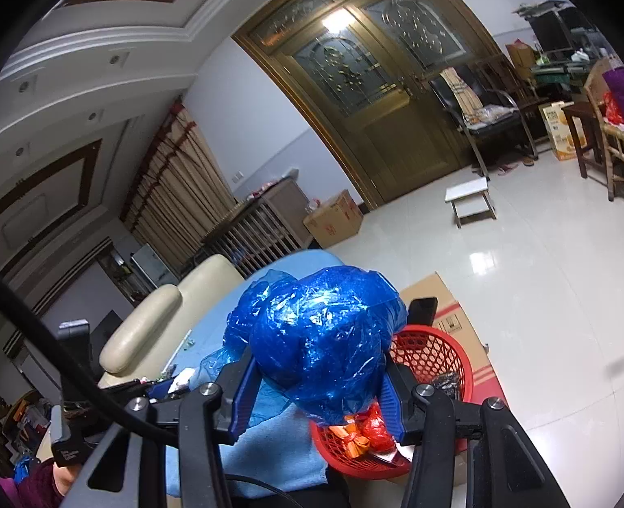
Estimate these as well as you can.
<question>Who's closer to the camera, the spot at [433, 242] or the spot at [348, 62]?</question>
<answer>spot at [433, 242]</answer>
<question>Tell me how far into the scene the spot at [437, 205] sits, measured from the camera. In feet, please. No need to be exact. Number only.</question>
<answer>6</answer>
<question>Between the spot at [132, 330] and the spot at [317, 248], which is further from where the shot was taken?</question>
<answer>spot at [317, 248]</answer>
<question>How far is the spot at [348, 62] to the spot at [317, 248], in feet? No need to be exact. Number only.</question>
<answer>6</answer>
